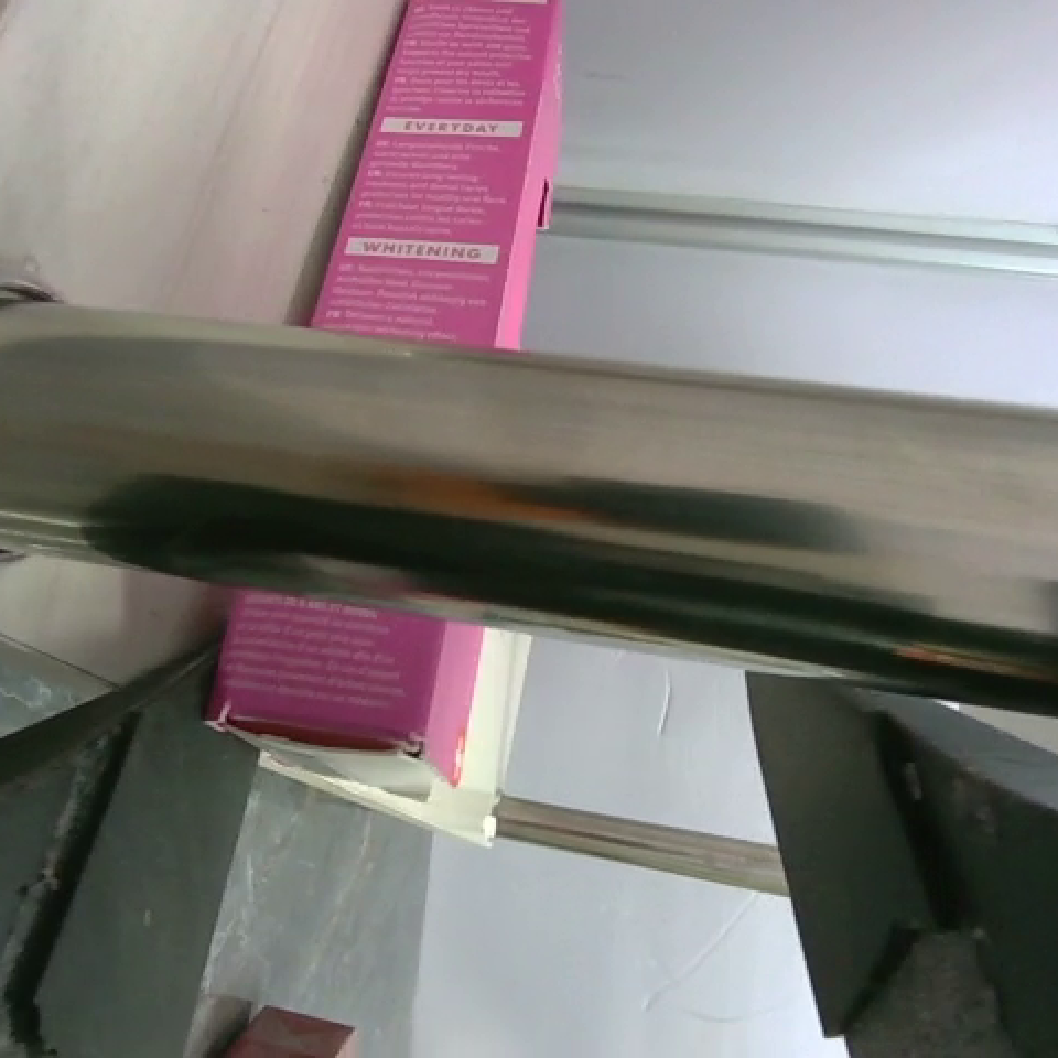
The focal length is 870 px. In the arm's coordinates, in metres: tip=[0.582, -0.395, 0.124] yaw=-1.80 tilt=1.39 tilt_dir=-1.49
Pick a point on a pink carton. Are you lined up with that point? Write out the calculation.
Pink carton: pixel (448, 203)
Going straight down, the gripper lands at: (297, 615)
Offset right in the image ≈ 0.040 m
Offset up in the image ≈ 0.063 m
Image right, in the arm's axes = (cos(yaw), sin(yaw)) = (cos(-1.80), sin(-1.80)) = (-0.227, -0.974)
Image up, in the arm's axes = (-sin(yaw), cos(yaw)) = (0.974, -0.227)
Move = offset right × image right + offset up × image up = 0.040 × (-0.227, -0.974) + 0.063 × (0.974, -0.227) = (0.052, -0.053) m
New position = tip + move = (0.582, -0.395) + (0.052, -0.053) = (0.634, -0.448) m
Distance to move = √(0.052² + (-0.053)²) = 0.074 m
Lined up (within 0.02 m)? 0.074 ≥ 0.02, so no
